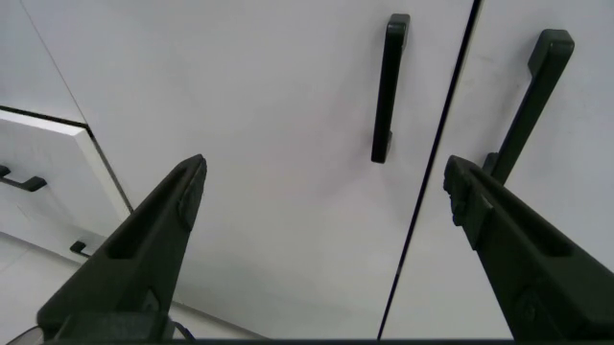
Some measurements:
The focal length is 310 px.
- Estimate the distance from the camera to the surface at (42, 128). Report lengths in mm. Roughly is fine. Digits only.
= 402
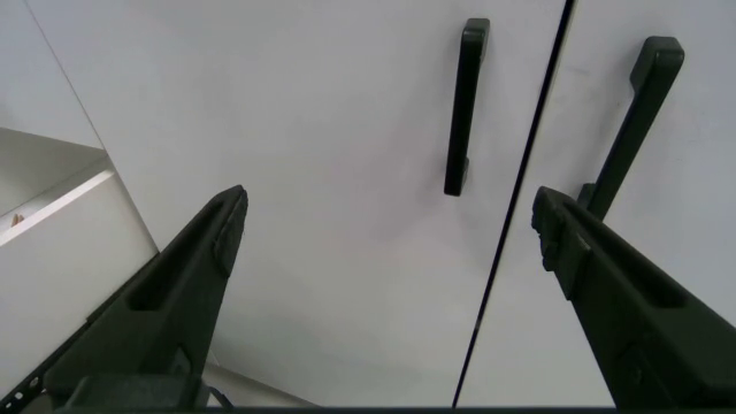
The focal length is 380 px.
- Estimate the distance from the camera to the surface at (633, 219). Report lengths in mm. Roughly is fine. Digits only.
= 232
